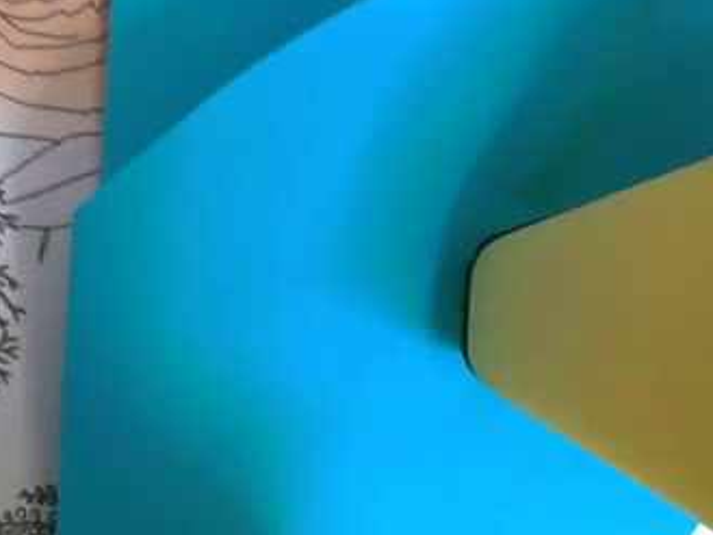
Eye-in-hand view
Check whether the paper at 291,278 lies at a greater depth than the spot at pixel 542,464.
no

I'm wondering how far the spot at pixel 176,343 is from the paper at 291,278.
14 mm

Is the distance from the camera to the spot at pixel 16,263 smaller than the distance from the camera to the spot at pixel 438,373?
yes

how far the spot at pixel 191,529 from the spot at pixel 68,148
39 mm

In this picture, how far from the camera is the spot at pixel 191,529?
81 mm

Say the depth of the spot at pixel 176,343.
80 mm

Please report the distance between the lens and the spot at pixel 399,343.
94 mm

